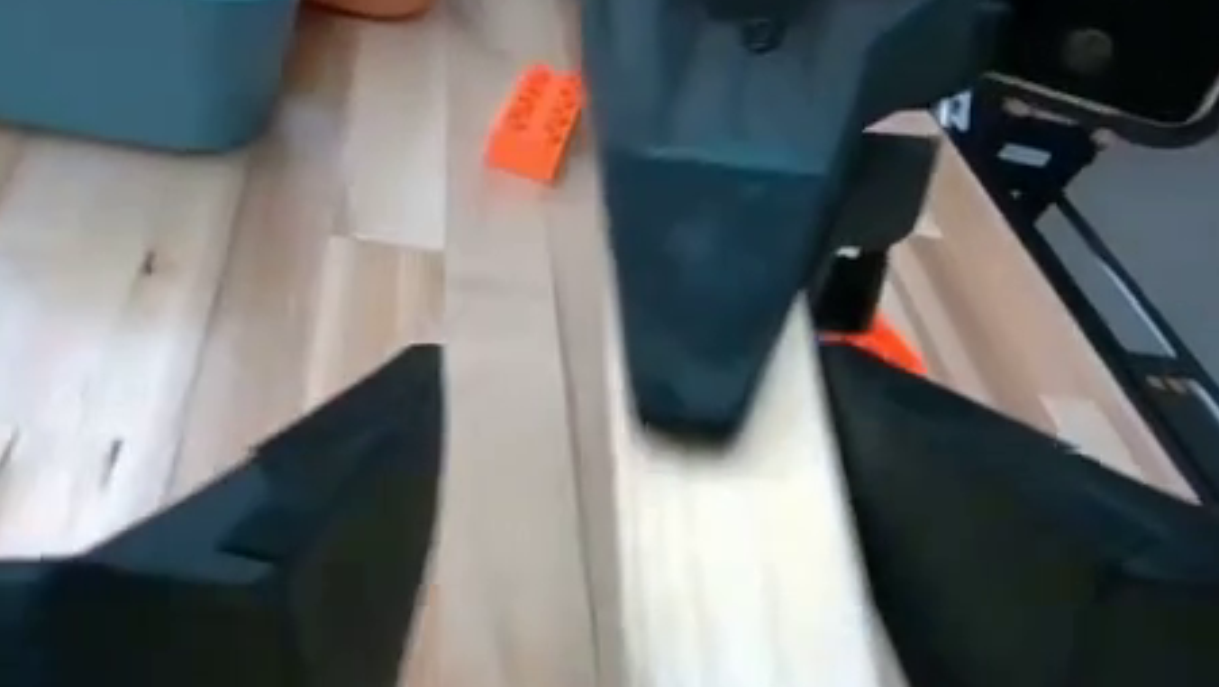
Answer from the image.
How far is the orange block located at column 541, row 114 from where the picture was taken?
roughly 40.6cm
How wide is the orange block located at column 541, row 114, for grasping purposes?
roughly 3.2cm
